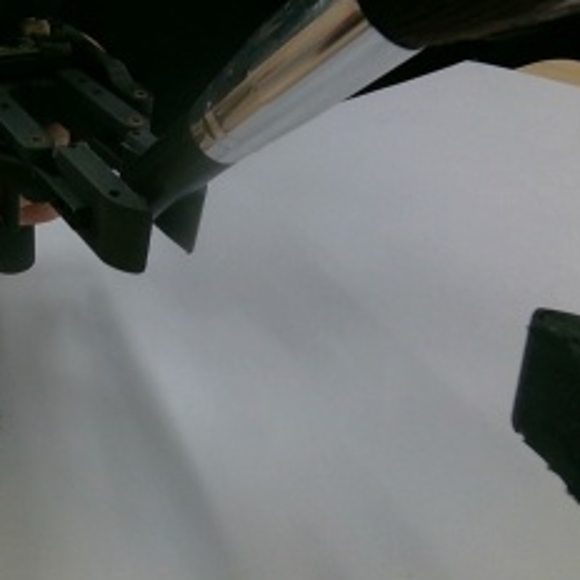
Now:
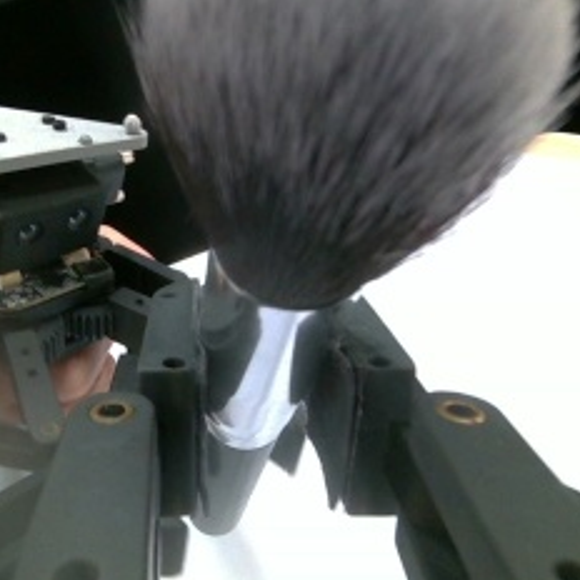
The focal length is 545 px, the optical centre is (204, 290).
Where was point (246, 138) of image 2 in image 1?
moved
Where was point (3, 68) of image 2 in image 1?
out of view
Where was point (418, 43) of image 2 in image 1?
out of view
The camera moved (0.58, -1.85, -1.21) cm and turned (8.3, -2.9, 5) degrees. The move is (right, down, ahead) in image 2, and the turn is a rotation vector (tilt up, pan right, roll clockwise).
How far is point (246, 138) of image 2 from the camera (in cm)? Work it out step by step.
Same point in image 1: it moved, so can't triangulate
Depth by eye: about 5.6 cm
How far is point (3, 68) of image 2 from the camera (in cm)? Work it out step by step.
Same point in image 1: out of view, so can't triangulate
Depth by eye: about 97.3 cm
